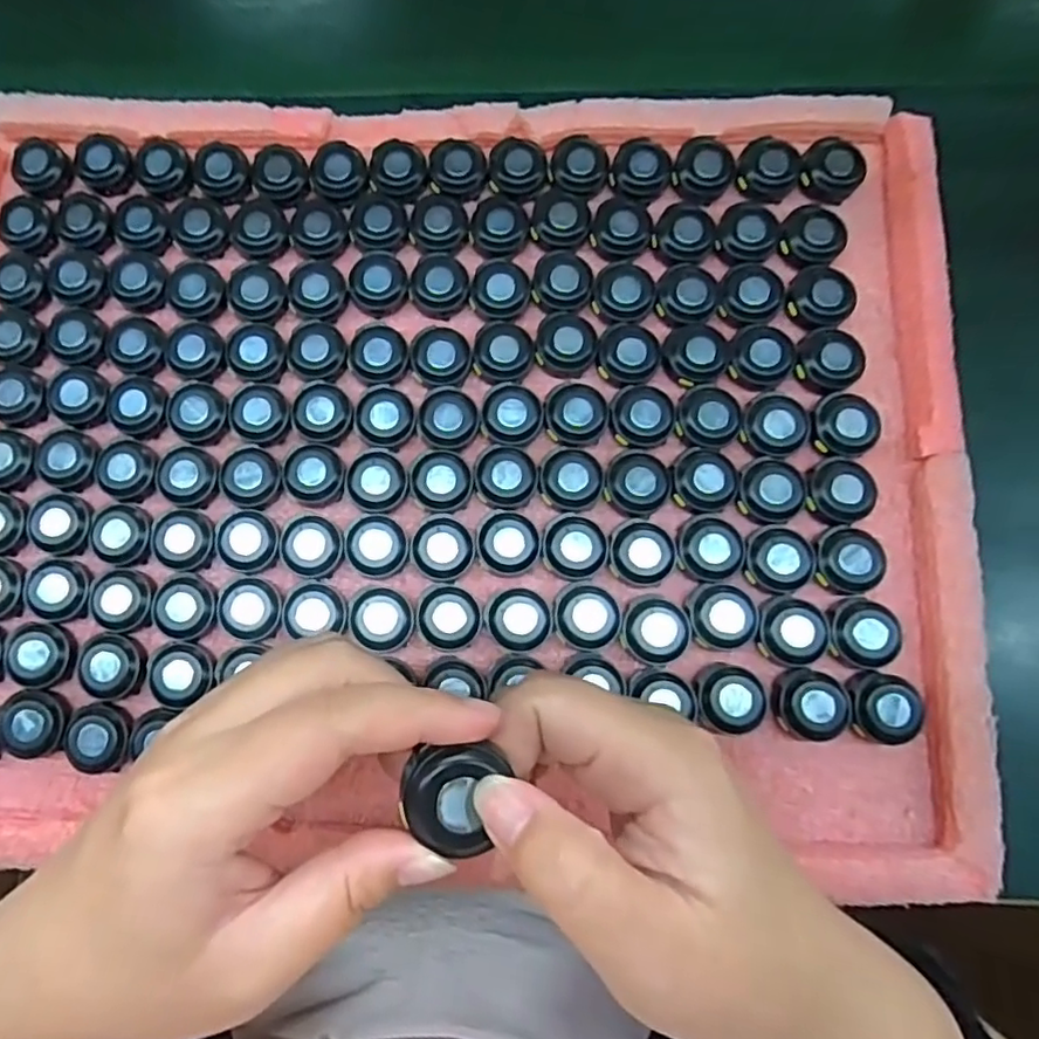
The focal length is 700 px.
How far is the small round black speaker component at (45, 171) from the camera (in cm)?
36.6
